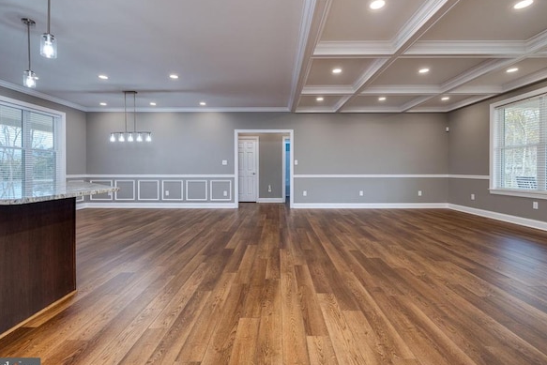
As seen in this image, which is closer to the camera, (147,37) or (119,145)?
(147,37)

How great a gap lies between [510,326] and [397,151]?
5518 millimetres

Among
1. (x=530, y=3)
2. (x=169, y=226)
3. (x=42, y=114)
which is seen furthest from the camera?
(x=42, y=114)

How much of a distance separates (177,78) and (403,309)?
4588 mm

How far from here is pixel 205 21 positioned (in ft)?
9.00

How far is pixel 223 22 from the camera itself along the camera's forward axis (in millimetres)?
2760

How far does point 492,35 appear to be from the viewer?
305 cm

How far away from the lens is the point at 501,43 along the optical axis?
325 centimetres

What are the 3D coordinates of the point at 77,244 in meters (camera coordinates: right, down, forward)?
(-2.62, 0.83, 3.46)

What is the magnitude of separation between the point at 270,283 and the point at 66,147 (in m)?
6.37

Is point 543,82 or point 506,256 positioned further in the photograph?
point 543,82

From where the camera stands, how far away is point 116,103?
243 inches

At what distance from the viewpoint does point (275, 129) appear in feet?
21.5

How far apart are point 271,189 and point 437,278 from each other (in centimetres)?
603

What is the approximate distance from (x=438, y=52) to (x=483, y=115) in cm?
327

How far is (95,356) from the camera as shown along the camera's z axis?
1.40 meters

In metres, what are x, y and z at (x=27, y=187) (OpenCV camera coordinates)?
(-1.79, 0.03, 1.87)

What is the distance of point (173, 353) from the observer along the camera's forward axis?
1.41 meters

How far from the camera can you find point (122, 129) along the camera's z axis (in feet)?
21.8

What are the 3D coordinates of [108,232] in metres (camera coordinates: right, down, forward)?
(-2.66, 0.80, 4.16)

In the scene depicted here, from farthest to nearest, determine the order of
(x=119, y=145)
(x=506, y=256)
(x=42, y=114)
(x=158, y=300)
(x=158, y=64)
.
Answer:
(x=119, y=145), (x=42, y=114), (x=158, y=64), (x=506, y=256), (x=158, y=300)

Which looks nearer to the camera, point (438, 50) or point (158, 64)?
point (438, 50)

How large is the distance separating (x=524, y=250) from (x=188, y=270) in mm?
4002
